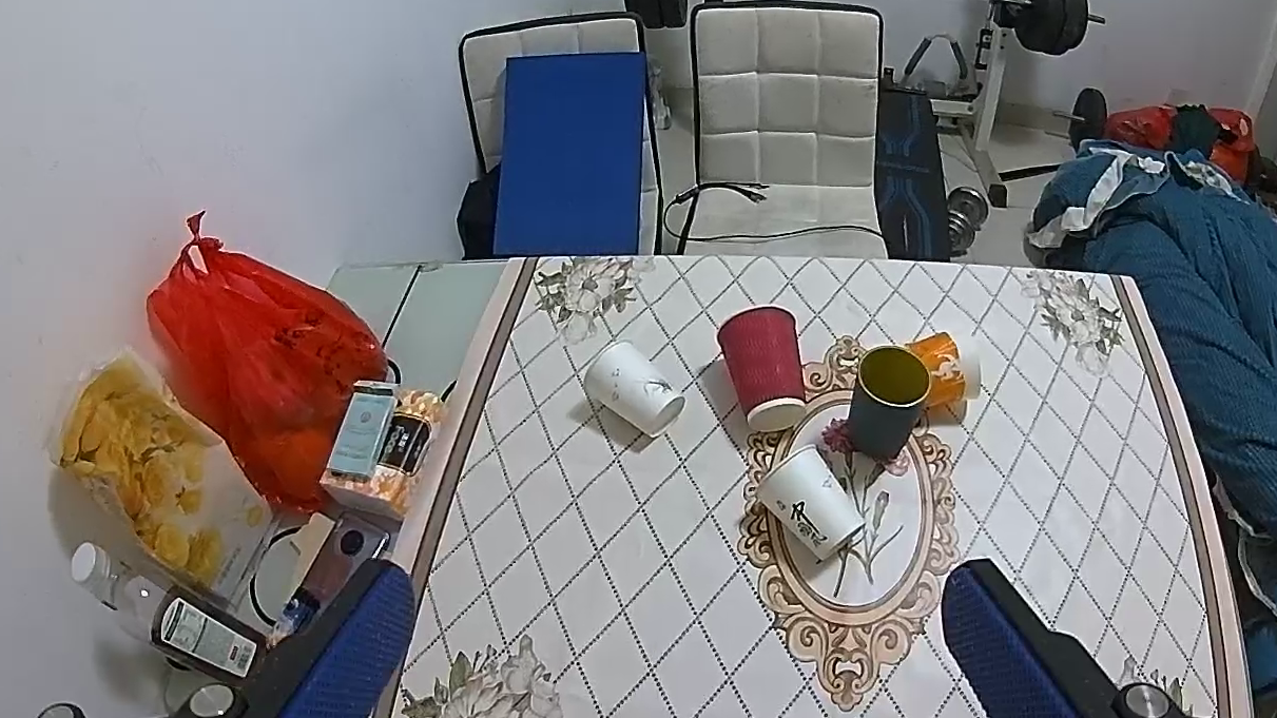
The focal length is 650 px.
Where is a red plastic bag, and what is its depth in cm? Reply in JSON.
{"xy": [249, 354], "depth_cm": 56.2}
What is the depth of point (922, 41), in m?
2.04
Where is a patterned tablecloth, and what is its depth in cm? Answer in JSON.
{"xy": [650, 607], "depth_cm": 55.3}
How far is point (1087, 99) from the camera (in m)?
2.04
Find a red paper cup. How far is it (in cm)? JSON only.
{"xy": [762, 362], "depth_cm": 63.5}
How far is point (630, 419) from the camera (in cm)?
64.9
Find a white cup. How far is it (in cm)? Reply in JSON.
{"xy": [634, 386], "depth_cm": 63.7}
